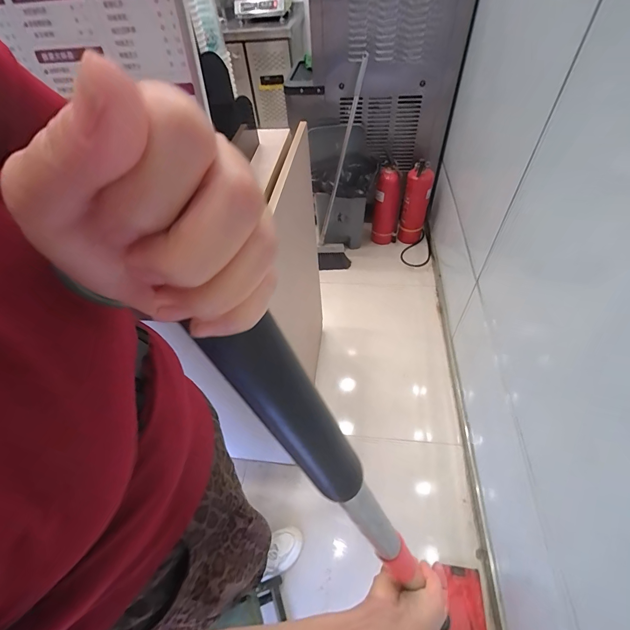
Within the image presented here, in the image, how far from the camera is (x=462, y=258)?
5.187 feet

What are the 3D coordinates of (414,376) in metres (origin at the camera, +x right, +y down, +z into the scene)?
(0.397, 0.248, 1.306)

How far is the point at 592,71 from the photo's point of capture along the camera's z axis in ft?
2.710

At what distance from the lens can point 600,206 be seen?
1272 mm

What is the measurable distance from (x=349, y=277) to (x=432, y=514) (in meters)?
1.048

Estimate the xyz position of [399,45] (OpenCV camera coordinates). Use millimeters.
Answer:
(348, -1113, 1349)

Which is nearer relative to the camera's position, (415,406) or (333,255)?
(415,406)

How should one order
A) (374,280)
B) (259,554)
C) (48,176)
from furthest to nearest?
(374,280) → (259,554) → (48,176)

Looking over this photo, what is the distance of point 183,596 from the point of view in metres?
0.359

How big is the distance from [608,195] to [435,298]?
28.08 inches

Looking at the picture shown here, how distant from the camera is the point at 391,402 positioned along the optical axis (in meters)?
1.301

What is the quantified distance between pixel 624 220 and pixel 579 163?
0.274 metres

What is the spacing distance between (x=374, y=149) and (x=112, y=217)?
170.7 centimetres

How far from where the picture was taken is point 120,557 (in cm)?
26.3

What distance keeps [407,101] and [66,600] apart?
1.629m

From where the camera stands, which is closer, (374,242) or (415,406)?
(415,406)

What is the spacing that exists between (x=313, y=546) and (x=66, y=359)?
105.8cm

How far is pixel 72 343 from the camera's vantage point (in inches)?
7.22

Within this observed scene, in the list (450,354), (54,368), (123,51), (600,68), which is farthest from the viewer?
(450,354)

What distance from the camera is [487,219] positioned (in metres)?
1.714

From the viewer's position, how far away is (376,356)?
1398mm

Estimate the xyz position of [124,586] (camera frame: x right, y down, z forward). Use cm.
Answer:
(-16.3, 23.3, 28.0)
